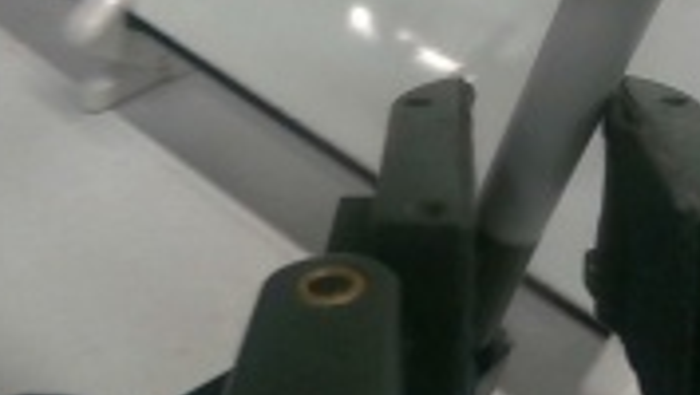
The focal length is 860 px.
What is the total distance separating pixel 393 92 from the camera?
0.696 ft

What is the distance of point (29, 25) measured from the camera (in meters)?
0.290

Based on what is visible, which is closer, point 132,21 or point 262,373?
point 262,373

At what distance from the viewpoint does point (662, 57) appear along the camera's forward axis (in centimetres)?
18.9

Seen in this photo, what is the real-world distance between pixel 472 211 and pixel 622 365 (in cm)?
11.0

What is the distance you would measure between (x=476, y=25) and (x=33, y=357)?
127mm

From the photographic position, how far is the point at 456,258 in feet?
0.250

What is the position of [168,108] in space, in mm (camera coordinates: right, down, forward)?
(-54, -28, 266)

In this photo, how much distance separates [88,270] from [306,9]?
8.5 centimetres

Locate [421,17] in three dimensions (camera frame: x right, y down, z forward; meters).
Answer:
(0.018, -0.045, 0.213)

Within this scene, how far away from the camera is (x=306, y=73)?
222 mm

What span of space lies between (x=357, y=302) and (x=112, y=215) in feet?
0.592

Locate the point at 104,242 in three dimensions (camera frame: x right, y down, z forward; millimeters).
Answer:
(-61, 11, 230)

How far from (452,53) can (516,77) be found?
0.017 metres

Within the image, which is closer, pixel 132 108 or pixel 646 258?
pixel 646 258

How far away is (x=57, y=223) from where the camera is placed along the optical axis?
234 millimetres

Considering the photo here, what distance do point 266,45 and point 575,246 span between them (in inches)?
3.79

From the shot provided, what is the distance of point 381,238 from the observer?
76 millimetres

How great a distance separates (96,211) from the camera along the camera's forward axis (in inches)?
9.35

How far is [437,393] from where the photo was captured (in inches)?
3.08
